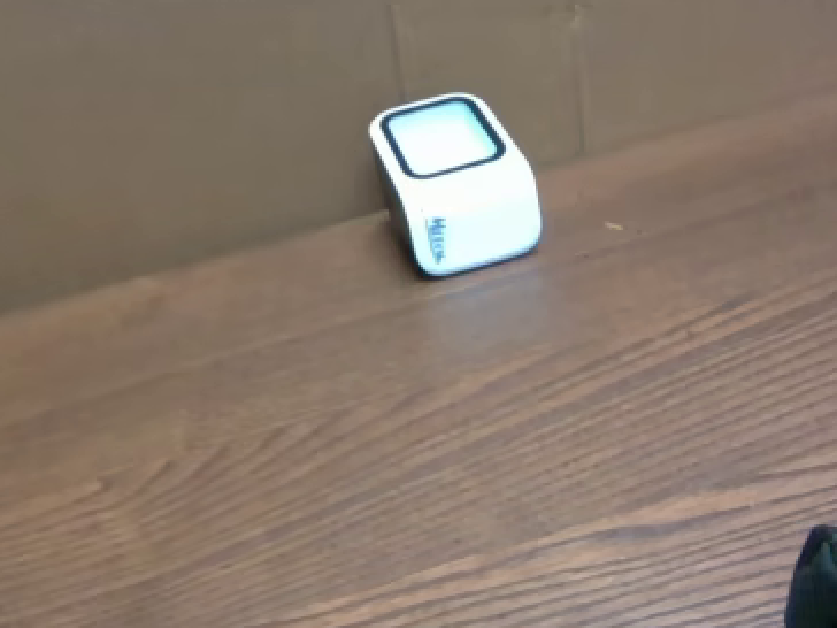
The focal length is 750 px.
Any idea how wide the white boxy barcode scanner is?
Answer:
In reality, the white boxy barcode scanner is 92 mm wide.
